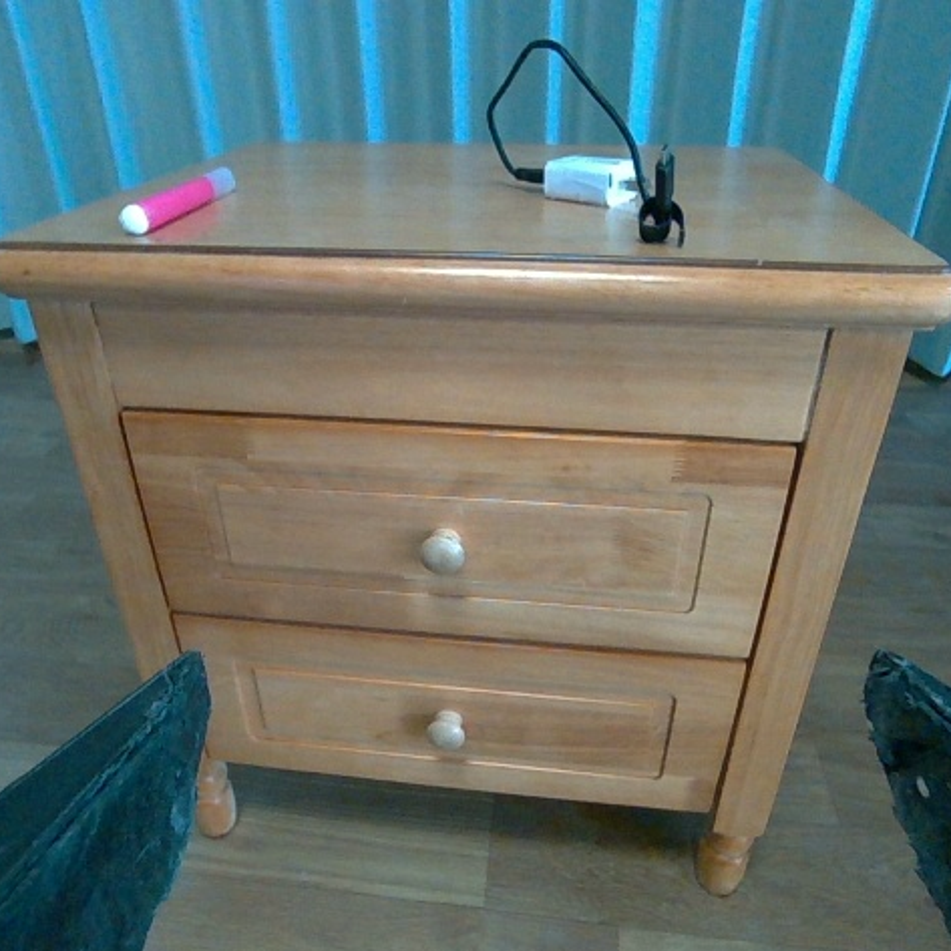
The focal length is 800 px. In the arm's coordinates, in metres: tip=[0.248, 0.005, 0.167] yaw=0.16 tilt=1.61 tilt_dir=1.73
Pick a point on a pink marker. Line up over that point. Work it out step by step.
Pink marker: pixel (145, 216)
Where the gripper would land: below the picture
Error right in the picture ≈ -0.173 m
Error up in the picture ≈ 0.362 m
Picture right, in the arm's axes = (cos(yaw), sin(yaw)) = (cos(0.16), sin(0.16)) = (0.987, 0.159)
Picture up, in the arm's axes = (-sin(yaw), cos(yaw)) = (-0.159, 0.987)
Move = error right · picture right + error up · picture up = -0.173 · (0.987, 0.159) + 0.362 · (-0.159, 0.987) = (-0.228, 0.330) m
Goal = tip + move = (0.248, 0.005) + (-0.228, 0.330) = (0.020, 0.335) m
Distance to move = √((-0.228)² + 0.330²) = 0.401 m
Lined up before moving (within 0.02 m)? 0.401 ≥ 0.02, so no
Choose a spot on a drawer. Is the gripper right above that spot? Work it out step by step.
Drawer: pixel (592, 541)
Where the gripper would land: below the picture
Error right in the picture ≈ 0.063 m
Error up in the picture ≈ 0.310 m
Picture right, in the arm's axes = (cos(yaw), sin(yaw)) = (cos(0.16), sin(0.16)) = (0.987, 0.159)
Picture up, in the arm's axes = (-sin(yaw), cos(yaw)) = (-0.159, 0.987)
Move = error right · picture right + error up · picture up = 0.063 · (0.987, 0.159) + 0.310 · (-0.159, 0.987) = (0.013, 0.316) m
Goal = tip + move = (0.248, 0.005) + (0.013, 0.316) = (0.261, 0.321) m
Distance to move = √(0.013² + 0.316²) = 0.316 m
Lined up (within 0.02 m)? 0.316 ≥ 0.02, so no
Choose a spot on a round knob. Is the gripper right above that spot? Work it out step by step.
Round knob: pixel (441, 551)
Where the gripper would land: below the picture
Error right in the picture ≈ -0.022 m
Error up in the picture ≈ 0.304 m
Picture right, in the arm's axes = (cos(yaw), sin(yaw)) = (cos(0.16), sin(0.16)) = (0.987, 0.159)
Picture up, in the arm's axes = (-sin(yaw), cos(yaw)) = (-0.159, 0.987)
Move = error right · picture right + error up · picture up = -0.022 · (0.987, 0.159) + 0.304 · (-0.159, 0.987) = (-0.070, 0.297) m
Goal = tip + move = (0.248, 0.005) + (-0.070, 0.297) = (0.178, 0.302) m
Distance to move = √((-0.070)² + 0.297²) = 0.305 m
Lined up (within 0.02 m)? 0.305 ≥ 0.02, so no
